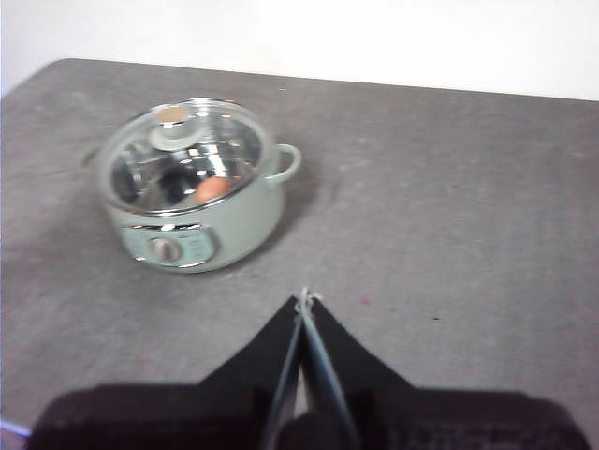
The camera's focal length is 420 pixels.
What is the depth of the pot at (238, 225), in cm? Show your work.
Actual size: about 23.0 cm
Opposite edges: (115, 228), (274, 140)
Apparent size = sqrt((274 - 115)^2 + (228 - 140)^2) = 182 px
Distance = focal length * actual size / apparent size = 420 * 23.0 / 182 = 53.1 cm
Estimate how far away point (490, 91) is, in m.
0.824
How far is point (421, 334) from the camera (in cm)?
50.6
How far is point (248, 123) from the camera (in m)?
0.590
